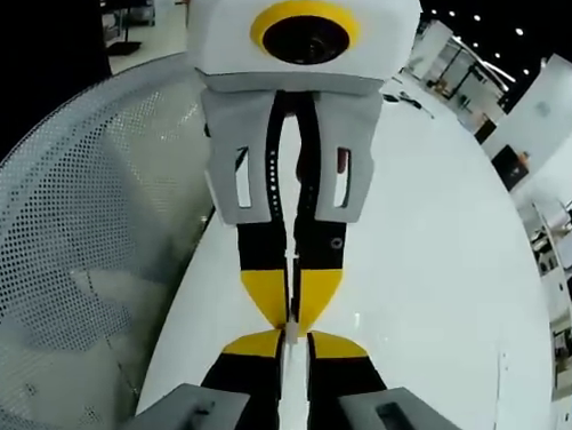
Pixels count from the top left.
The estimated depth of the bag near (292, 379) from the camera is 19 centimetres.
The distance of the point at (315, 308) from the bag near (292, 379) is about 13 centimetres.
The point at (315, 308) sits 12 centimetres from the camera.
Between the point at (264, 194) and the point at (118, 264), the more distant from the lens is the point at (118, 264).
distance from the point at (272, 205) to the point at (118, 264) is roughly 15 centimetres
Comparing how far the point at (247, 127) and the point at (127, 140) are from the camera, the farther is the point at (127, 140).
